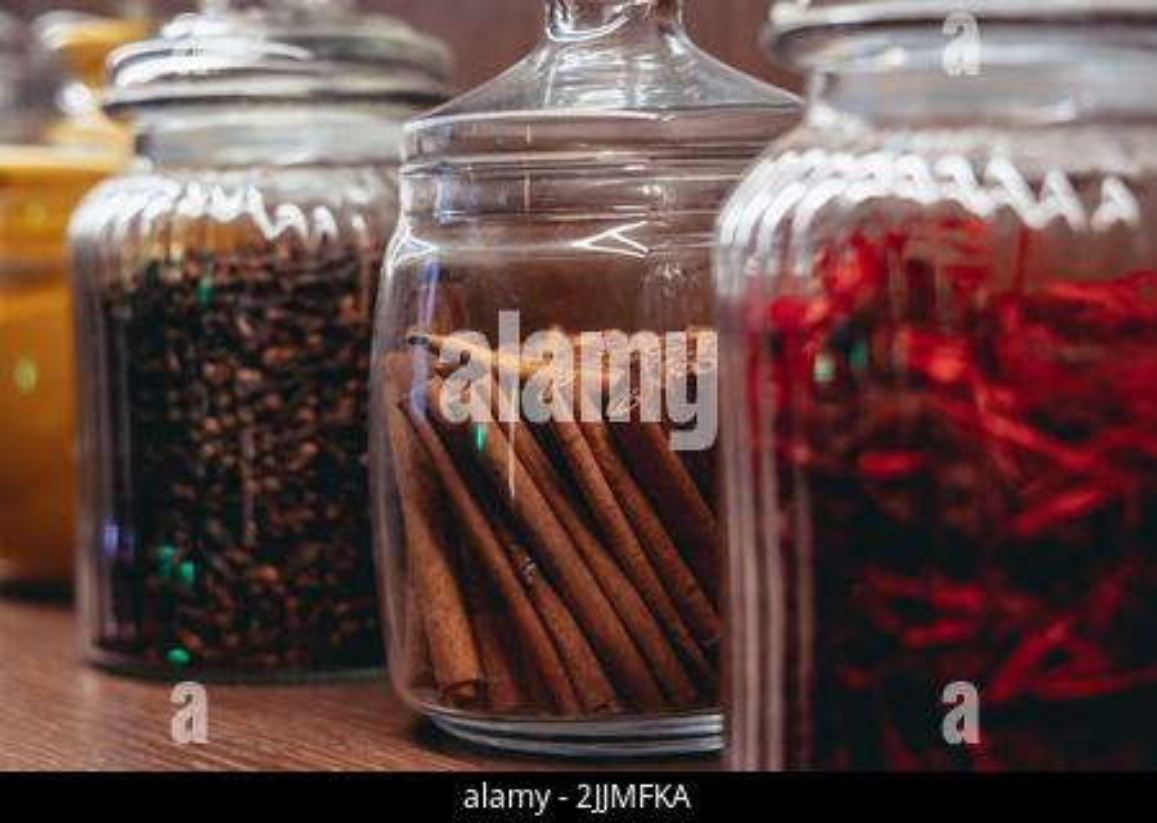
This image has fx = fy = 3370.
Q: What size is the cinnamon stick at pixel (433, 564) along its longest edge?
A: about 3.0 in
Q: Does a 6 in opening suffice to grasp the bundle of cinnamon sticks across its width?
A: yes
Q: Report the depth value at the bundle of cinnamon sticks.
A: about 28.8 in
